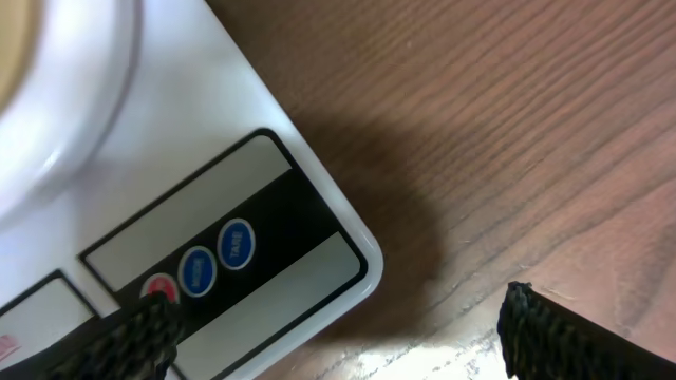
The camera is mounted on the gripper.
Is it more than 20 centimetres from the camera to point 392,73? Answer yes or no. no
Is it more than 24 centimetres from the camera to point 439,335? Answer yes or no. no
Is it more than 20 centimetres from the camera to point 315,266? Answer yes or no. no
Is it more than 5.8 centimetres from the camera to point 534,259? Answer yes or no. yes
